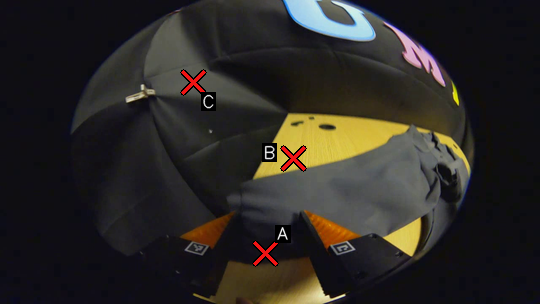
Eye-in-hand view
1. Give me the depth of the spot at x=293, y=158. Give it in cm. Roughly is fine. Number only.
27
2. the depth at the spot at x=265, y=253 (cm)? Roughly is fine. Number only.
10
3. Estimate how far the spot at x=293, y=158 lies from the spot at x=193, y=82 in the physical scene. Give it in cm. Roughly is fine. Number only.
44
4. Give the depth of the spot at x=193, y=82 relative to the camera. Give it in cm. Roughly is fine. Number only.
35
